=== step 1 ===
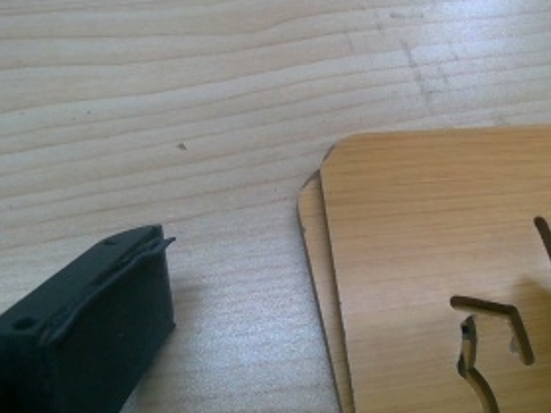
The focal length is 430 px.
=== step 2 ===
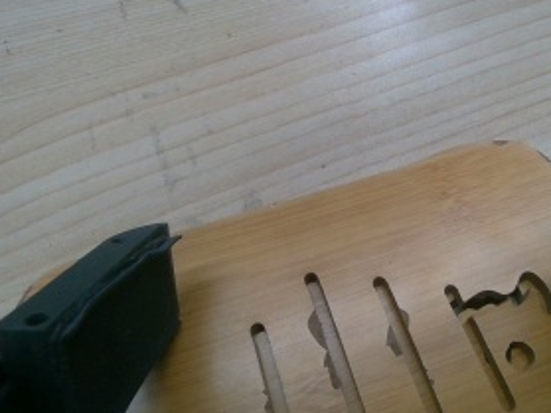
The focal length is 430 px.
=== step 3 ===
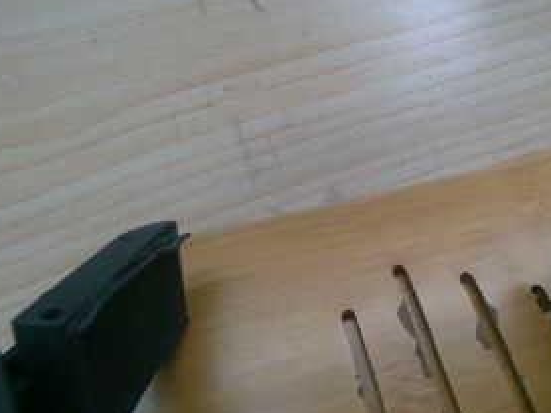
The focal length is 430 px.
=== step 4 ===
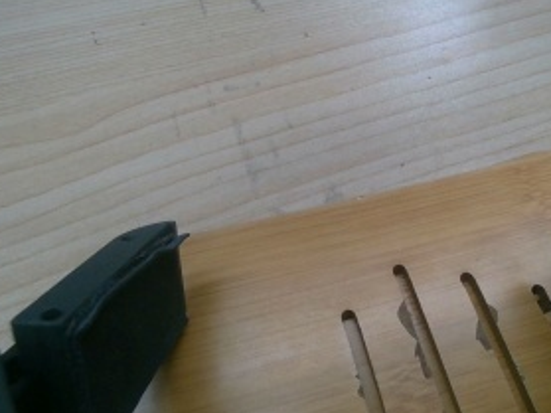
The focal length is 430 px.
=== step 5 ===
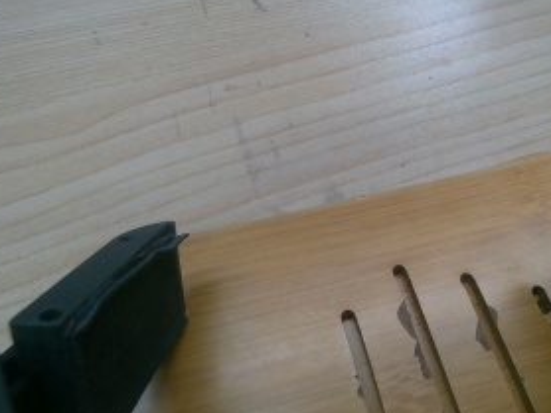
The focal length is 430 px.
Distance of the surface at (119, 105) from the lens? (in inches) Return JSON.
{"answer_in": 6.0}
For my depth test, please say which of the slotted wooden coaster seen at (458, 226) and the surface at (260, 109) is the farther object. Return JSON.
{"answer": "surface at (260, 109)"}
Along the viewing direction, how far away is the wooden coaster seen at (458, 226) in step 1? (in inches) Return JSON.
{"answer_in": 4.0}
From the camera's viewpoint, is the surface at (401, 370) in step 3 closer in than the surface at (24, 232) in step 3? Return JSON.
{"answer": true}
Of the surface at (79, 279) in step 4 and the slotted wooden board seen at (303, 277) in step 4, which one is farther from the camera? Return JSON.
{"answer": "slotted wooden board seen at (303, 277) in step 4"}
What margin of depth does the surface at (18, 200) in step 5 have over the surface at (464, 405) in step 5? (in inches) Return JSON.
{"answer_in": 2.0}
